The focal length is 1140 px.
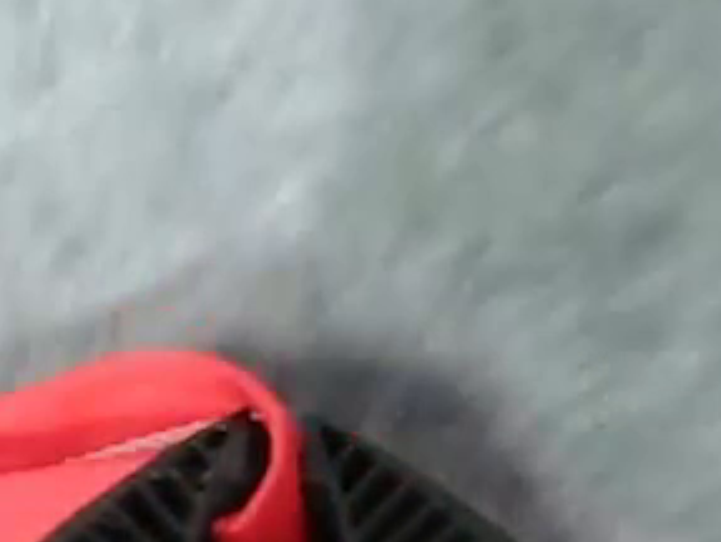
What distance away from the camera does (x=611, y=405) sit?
0.13m

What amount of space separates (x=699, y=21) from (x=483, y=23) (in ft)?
0.08

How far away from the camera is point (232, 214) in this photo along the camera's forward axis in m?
0.14

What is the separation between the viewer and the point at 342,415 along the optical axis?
0.14 m

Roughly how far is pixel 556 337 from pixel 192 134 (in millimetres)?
51

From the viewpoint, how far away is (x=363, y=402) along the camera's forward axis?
14.1 centimetres

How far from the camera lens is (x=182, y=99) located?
14.0 centimetres

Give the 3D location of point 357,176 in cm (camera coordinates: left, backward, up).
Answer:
(0.0, -13.7, 1.1)

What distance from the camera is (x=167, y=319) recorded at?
0.14 metres

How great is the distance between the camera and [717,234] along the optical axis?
0.426 feet

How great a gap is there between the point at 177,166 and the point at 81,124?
13 mm

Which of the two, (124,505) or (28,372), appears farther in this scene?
(28,372)

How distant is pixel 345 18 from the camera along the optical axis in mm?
135

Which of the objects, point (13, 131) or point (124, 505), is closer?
point (124, 505)

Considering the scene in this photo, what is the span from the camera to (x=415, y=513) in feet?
0.37

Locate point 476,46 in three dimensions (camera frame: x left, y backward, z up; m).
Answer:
(-0.013, -0.132, 0.026)

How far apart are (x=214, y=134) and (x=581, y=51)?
45mm

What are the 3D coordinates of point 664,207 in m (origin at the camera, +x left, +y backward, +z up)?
(-0.035, -0.131, 0.007)

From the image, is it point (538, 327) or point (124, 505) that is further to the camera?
point (538, 327)

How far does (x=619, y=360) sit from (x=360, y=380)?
0.03 meters

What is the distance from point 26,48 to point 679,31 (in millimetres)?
79
